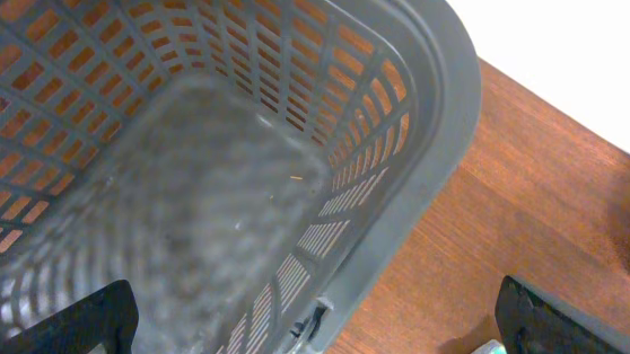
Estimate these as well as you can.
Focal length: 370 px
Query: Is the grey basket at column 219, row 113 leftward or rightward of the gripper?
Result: left
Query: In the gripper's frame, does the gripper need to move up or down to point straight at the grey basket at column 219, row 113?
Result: down
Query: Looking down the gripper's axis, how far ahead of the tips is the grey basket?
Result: 34.0 centimetres
